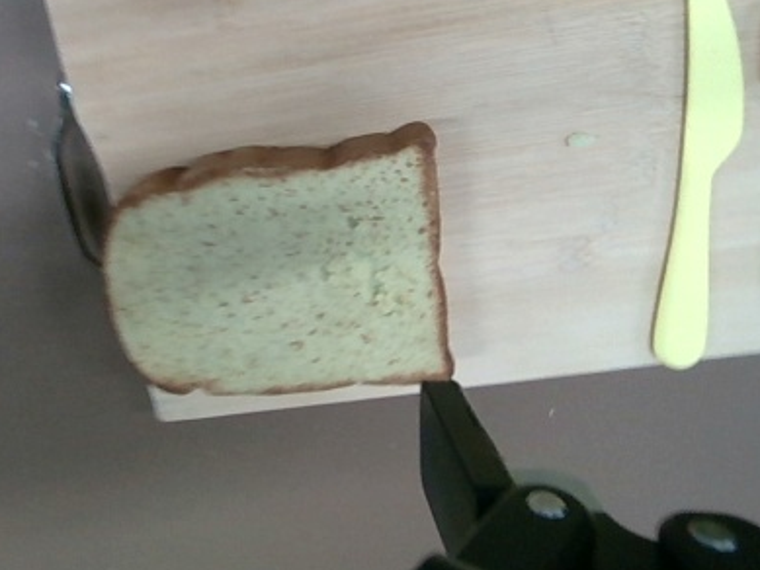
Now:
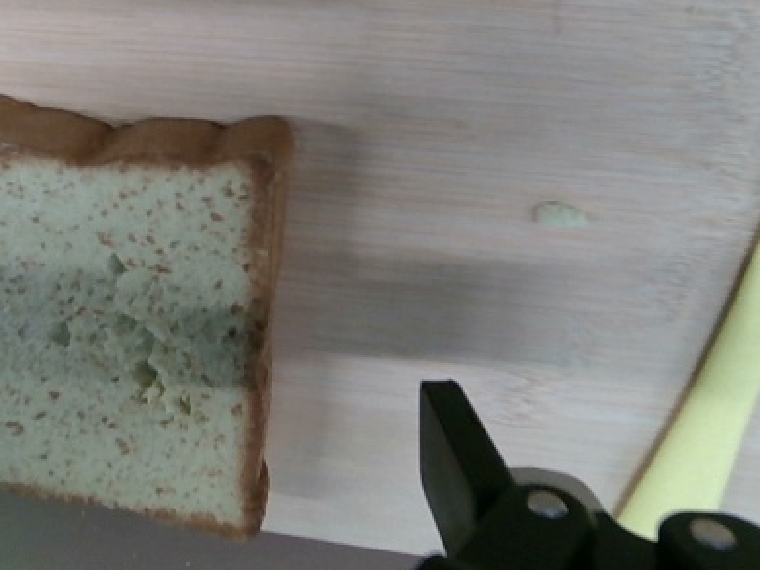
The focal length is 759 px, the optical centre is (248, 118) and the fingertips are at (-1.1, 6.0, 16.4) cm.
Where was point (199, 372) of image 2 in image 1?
[406, 276]
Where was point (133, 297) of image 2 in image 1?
[363, 239]
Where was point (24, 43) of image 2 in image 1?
[270, 113]
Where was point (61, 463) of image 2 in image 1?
[328, 361]
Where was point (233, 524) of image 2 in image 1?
[438, 371]
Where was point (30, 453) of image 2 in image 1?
[307, 360]
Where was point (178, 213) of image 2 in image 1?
[383, 182]
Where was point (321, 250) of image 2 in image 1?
[455, 192]
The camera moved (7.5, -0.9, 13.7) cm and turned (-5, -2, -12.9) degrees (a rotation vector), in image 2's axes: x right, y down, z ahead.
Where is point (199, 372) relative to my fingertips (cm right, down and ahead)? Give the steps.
Same point in image 1: (406, 276)
Lens distortion: small
With the camera's turn undone = (406, 276) rotated by (5, 2, 12.9) degrees = (399, 243)
Shift in x = 399 − 199 = 200 px
Pixels from centre = 399 − 248 = 151 px
Depth = (focal length × move right − pixels from centre × move ahead) / shift = (759 × 7.5 − 151 × 13.7) / 200 = (5692.5 − 2068.7) / 200 = 3623.8 / 200 = 18.1 cm
Right of the camera = (x − centre x) × depth / focal length = (199 − 248) × 18.1 / 759 = -1.2 cm
Down from the camera = (y − centre y) × depth / focal length = (372 − 118) × 18.1 / 759 = 6.1 cm
Offset = (right, down, depth) − fingertips = (-1.2, 6.1, 18.1) − (-1.1, 6.0, 16.4) = (-0.1, 0.1, 1.7) cm
Between the fingers? no
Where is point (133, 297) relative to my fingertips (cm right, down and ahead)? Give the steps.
Same point in image 1: (363, 239)
Lens distortion: small
With the camera's turn undone = (363, 239) rotated by (5, 2, 12.9) degrees = (366, 198)
Shift in x = 366 − 133 = 233 px
Pixels from centre = 366 − 248 = 118 px
Depth = (focal length × move right − pixels from centre × move ahead) / shift = (759 × 7.5 − 118 × 13.7) / 233 = (5692.5 − 1616.6) / 233 = 4075.9 / 233 = 17.5 cm
Right of the camera = (x − centre x) × depth / focal length = (133 − 248) × 17.5 / 759 = -2.7 cm
Down from the camera = (y − centre y) × depth / focal length = (297 − 118) × 17.5 / 759 = 4.1 cm
Offset = (right, down, depth) − fingertips = (-2.7, 4.1, 17.5) − (-1.1, 6.0, 16.4) = (-1.6, -1.9, 1.1) cm
Between the fingers? maybe
